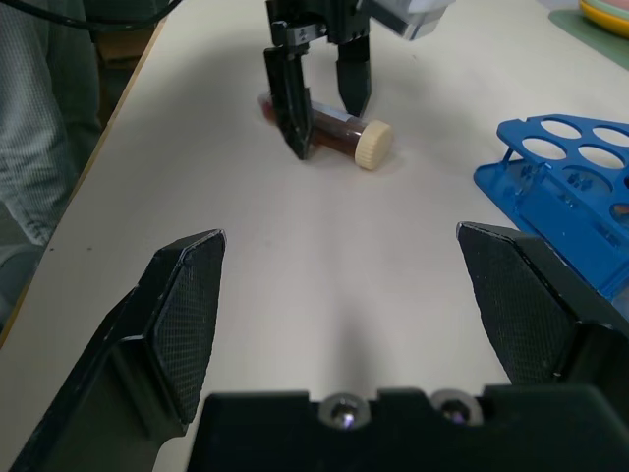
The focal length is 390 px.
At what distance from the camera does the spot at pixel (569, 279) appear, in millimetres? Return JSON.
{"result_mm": 69}
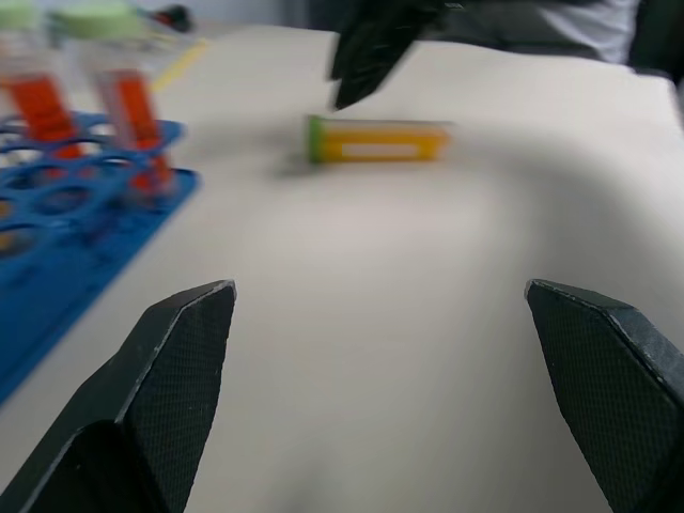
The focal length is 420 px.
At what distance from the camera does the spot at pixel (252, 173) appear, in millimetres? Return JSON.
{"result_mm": 318}
